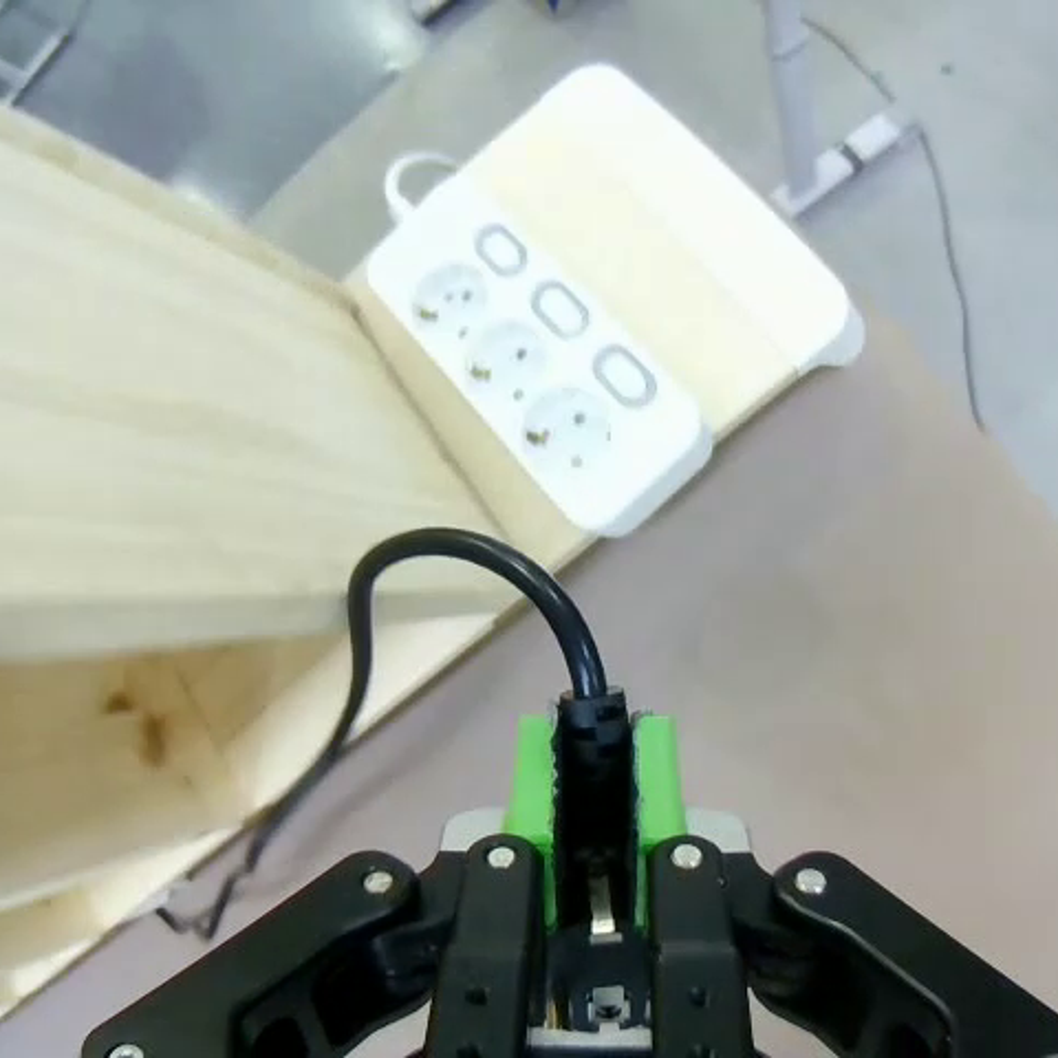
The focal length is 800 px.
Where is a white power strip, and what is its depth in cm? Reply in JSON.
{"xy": [609, 435], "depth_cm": 31.8}
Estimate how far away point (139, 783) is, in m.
0.337
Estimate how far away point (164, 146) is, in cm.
187.3
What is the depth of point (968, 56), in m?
1.190
